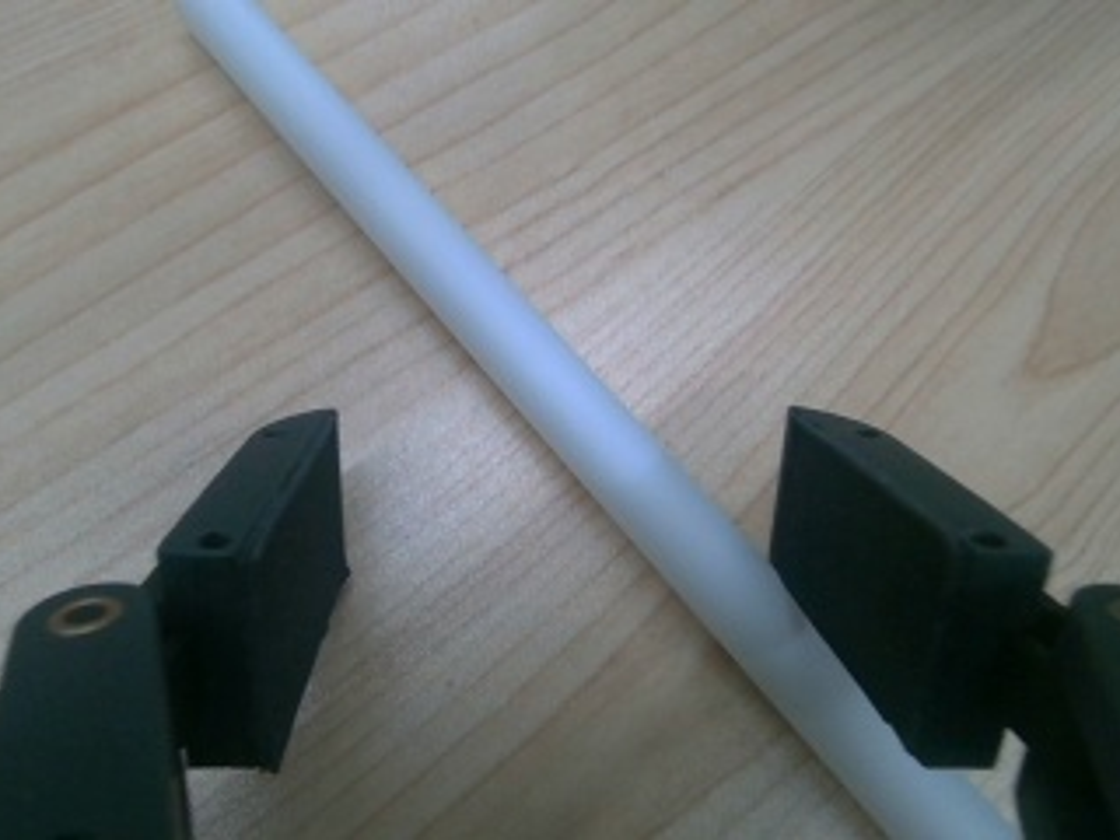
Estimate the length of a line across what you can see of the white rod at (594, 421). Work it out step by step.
Real size ≈ 1.2 cm
Edge pixels: (560, 453), (619, 399)
Size in the image = √((619 − 560)² + (453 − 399)²) = 80 px
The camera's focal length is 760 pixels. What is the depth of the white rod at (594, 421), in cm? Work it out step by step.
Depth = focal length × real size / size in the image = 760 × 1.2 / 80 = 11.4 cm
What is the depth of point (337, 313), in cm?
12.6
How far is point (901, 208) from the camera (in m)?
0.137
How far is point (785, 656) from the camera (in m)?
0.094
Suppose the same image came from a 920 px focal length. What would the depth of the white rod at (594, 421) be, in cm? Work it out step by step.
Depth = focal length × real size / size in the image = 920 × 1.2 / 80 = 13.8 cm
